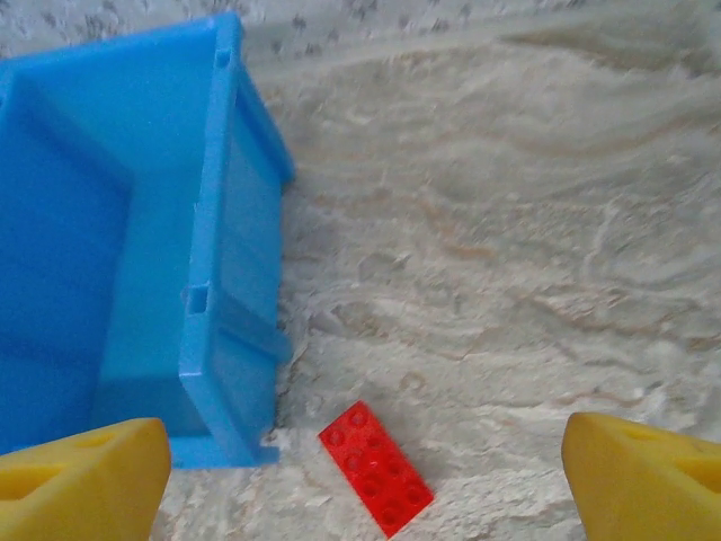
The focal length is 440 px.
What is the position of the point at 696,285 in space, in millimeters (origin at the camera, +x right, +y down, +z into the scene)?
(196, 9, 255)

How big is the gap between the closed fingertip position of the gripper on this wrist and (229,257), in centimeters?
14.8

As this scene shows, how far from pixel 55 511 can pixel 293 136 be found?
0.32m

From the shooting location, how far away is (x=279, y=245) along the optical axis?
0.31m

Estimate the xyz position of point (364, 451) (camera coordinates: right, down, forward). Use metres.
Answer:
(0.001, 0.097, 0.237)

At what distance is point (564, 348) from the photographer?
255 millimetres

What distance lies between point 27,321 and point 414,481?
23.4 centimetres

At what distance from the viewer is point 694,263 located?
26.0 cm

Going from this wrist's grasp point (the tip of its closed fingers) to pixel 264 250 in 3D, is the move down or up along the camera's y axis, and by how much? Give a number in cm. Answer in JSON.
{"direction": "up", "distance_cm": 4.8}

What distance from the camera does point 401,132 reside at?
33.2 cm

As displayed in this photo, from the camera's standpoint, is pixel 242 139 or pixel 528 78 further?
pixel 528 78

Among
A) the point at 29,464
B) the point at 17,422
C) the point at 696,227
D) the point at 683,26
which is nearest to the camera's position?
the point at 29,464

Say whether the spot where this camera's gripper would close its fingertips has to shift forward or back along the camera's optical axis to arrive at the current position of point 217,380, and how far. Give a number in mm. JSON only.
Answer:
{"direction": "forward", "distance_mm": 89}

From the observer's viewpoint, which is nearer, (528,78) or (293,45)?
(528,78)

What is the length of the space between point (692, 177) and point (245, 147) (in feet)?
0.92

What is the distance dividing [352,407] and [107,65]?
0.25 meters

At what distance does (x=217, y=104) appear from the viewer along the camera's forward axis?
224mm

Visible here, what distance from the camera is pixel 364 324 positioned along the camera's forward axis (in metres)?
0.28

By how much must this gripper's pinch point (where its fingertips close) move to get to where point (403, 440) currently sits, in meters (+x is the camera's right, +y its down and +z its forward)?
(0.023, 0.062, 0.160)

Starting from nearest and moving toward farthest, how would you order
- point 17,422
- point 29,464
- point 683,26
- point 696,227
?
point 29,464 → point 17,422 → point 696,227 → point 683,26

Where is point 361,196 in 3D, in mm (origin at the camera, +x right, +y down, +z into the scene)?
(-1, -54, 318)

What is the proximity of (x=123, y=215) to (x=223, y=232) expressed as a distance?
0.609 feet

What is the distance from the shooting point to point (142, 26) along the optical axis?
37.2 cm

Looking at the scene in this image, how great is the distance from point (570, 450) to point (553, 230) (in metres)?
0.22

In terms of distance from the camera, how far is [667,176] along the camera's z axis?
28.2 centimetres

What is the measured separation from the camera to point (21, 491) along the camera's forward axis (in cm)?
7.2

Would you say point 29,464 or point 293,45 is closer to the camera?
point 29,464
